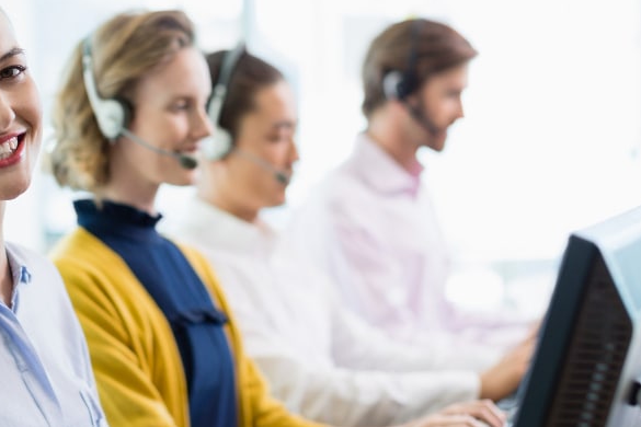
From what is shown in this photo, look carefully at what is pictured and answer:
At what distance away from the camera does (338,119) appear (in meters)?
4.18

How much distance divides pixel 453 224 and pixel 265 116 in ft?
5.50

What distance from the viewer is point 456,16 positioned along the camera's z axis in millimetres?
4017

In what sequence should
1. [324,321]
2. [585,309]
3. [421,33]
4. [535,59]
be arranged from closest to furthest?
[585,309], [324,321], [421,33], [535,59]

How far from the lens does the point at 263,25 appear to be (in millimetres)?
4454

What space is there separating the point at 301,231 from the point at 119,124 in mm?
1095

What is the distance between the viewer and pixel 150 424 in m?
1.57

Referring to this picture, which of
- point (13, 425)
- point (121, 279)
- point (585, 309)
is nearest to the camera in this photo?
point (585, 309)

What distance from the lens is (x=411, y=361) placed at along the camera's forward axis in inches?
98.2

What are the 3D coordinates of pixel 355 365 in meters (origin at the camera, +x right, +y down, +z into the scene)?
(0.08, 0.35, 2.54)

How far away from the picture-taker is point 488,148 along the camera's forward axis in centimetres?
398

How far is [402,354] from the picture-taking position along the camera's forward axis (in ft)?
8.25

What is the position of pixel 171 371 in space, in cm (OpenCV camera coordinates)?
(-24, 25, 173)

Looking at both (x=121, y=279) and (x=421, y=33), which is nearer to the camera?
(x=121, y=279)

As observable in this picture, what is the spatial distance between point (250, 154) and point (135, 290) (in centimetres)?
76

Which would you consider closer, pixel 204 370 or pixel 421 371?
pixel 204 370

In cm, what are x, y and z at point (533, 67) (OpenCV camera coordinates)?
(75, -51, 396)

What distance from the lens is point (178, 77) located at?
196cm

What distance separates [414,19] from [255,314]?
1.30 m

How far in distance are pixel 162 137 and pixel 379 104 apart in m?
1.34

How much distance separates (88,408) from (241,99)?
4.27 feet

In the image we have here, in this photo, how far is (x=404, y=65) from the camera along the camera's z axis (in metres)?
3.13

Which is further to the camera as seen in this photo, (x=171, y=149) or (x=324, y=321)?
(x=324, y=321)
